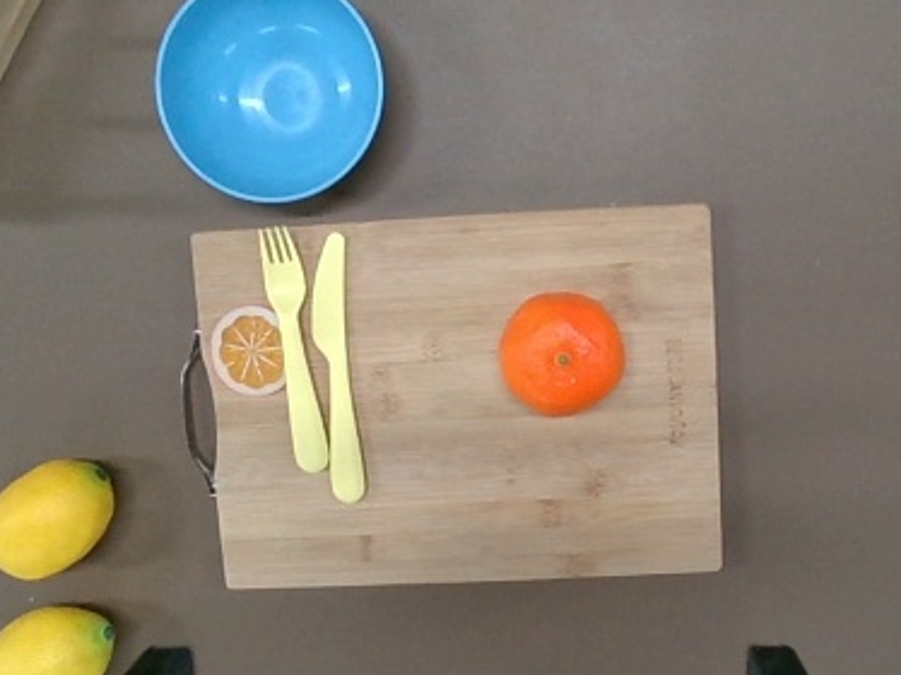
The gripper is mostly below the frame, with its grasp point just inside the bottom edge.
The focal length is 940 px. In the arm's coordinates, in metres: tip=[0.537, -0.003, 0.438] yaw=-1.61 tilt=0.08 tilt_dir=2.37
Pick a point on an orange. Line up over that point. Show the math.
Orange: at (560, 345)
Going straight down, the gripper lands at: (548, 328)
Gap right in the picture: about 0.006 m
Gap up in the picture: about -0.010 m
Picture right, in the arm's axes = (cos(yaw), sin(yaw)) = (cos(-1.61), sin(-1.61)) = (-0.039, -0.999)
Picture up, in the arm's axes = (-sin(yaw), cos(yaw)) = (0.999, -0.039)
Move = gap right * picture right + gap up * picture up = 0.006 * (-0.039, -0.999) + (-0.010) * (0.999, -0.039) = (-0.010, -0.006) m
Goal = tip + move = (0.537, -0.003) + (-0.010, -0.006) = (0.527, -0.009) m
Length of the move = sqrt((-0.010)^2 + (-0.006)^2) = 0.012 m
Lined up already (within 0.02 m)? 0.012 < 0.02, so yes
